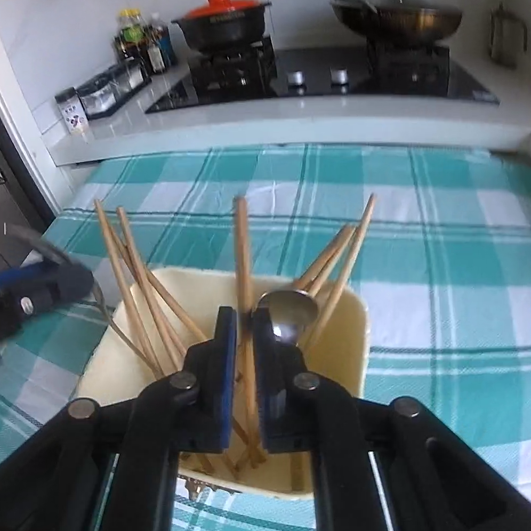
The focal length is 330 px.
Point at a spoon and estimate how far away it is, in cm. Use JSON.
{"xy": [295, 309], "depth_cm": 16.8}
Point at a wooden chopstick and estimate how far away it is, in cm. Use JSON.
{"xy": [321, 319], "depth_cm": 16.8}
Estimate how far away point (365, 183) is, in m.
0.44
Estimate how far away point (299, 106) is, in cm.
55.0
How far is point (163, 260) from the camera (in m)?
0.41
